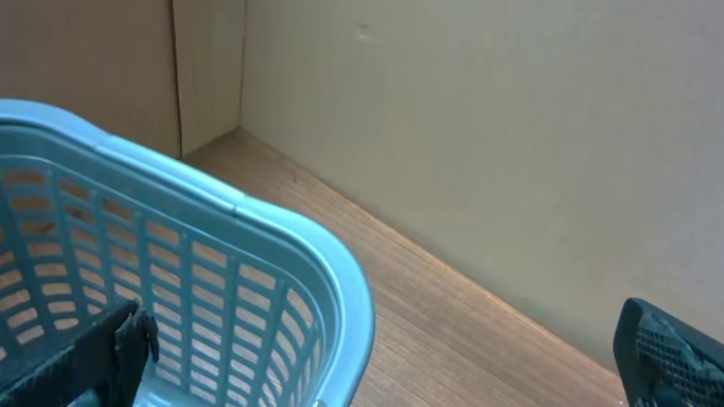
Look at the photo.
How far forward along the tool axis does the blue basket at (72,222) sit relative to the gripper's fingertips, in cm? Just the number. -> 20
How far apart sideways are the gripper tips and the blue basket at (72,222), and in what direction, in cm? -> 22 left
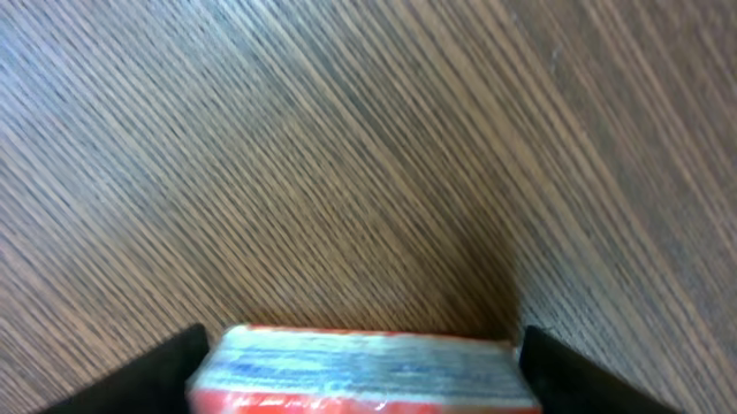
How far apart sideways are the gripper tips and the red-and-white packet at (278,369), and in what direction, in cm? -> 2 left
